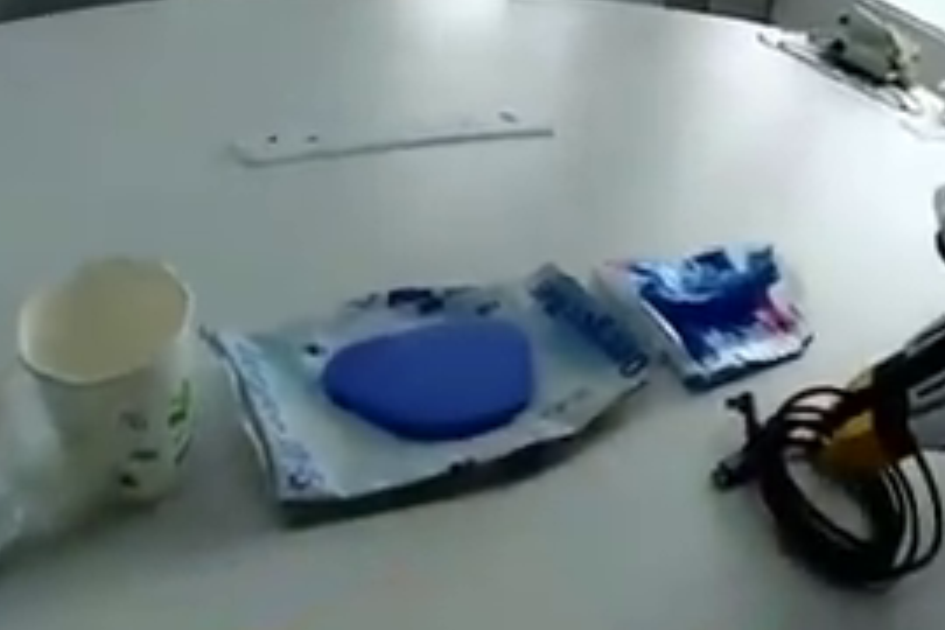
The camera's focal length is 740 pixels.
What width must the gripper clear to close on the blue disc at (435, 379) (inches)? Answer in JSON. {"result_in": 4.0}
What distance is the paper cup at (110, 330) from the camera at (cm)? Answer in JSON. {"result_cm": 28.3}
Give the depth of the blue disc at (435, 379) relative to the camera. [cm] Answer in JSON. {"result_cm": 35.2}
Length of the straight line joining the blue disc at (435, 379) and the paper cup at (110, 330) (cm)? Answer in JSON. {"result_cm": 15.2}
